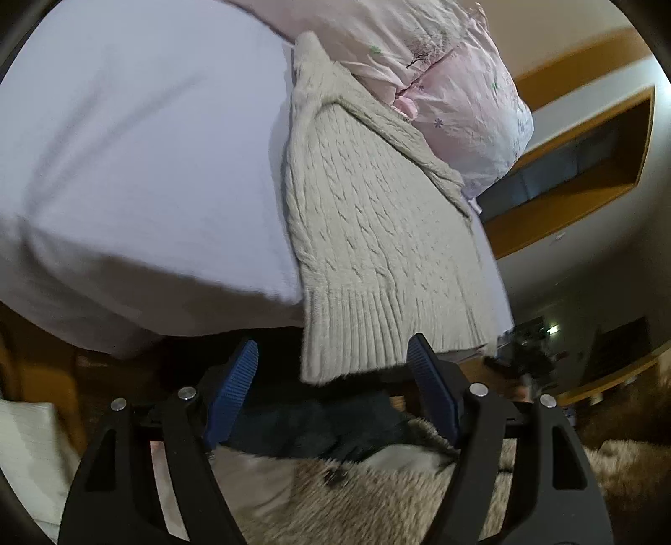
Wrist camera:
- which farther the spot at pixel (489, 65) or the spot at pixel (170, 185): the spot at pixel (489, 65)
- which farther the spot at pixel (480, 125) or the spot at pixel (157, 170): the spot at pixel (480, 125)
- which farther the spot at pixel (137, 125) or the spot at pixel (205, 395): the spot at pixel (137, 125)
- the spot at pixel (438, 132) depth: 22.1 in
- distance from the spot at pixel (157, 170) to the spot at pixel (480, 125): 27.1 in
